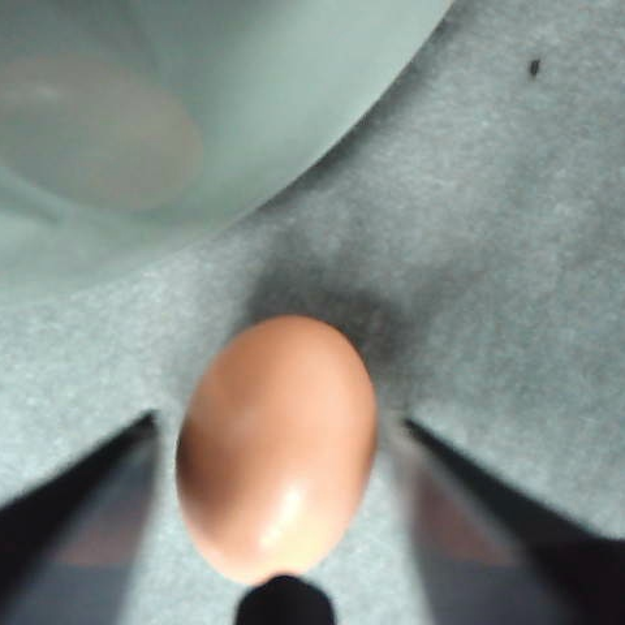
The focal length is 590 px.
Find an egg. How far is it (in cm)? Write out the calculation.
Pixel: (275, 449)
Endpoints: (232, 578), (318, 321)
Span in the image = sqrt((318 - 232)^2 + (578 - 321)^2) = 271 px
True span ≈ 5.5 cm
Depth = focal length * true span / span in the image = 590 * 5.5 / 271 = 12.0 cm
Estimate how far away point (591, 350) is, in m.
0.140
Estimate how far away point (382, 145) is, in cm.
14.3
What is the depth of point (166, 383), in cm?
15.5
